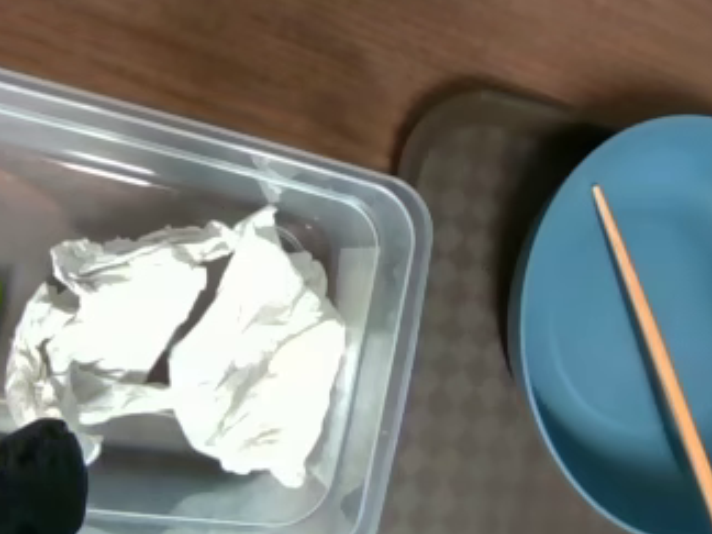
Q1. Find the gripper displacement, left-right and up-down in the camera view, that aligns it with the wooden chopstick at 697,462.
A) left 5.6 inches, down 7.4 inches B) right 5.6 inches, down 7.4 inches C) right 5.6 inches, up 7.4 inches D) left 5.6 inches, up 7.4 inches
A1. B)

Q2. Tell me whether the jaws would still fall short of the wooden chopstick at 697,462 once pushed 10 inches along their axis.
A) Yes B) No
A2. B)

